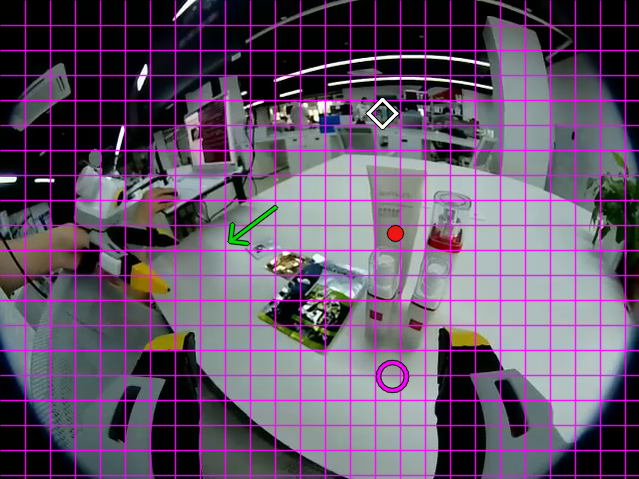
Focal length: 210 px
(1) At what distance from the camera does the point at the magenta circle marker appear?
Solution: In camera coordinates, the point at the magenta circle marker has a depth of 0.191m.
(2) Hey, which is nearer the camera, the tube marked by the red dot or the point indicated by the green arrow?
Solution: Of the tube marked by the red dot and the point indicated by the green arrow, the camera is closer to the tube marked by the red dot.
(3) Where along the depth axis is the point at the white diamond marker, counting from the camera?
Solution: Measured from the camera, the point at the white diamond marker is 4.485m away.
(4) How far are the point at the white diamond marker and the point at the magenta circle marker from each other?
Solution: The point at the white diamond marker and the point at the magenta circle marker sit about 5.708m from each other.
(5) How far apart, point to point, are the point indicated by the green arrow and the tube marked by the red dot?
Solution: As the crow flies, the point indicated by the green arrow to the tube marked by the red dot is 0.409m.
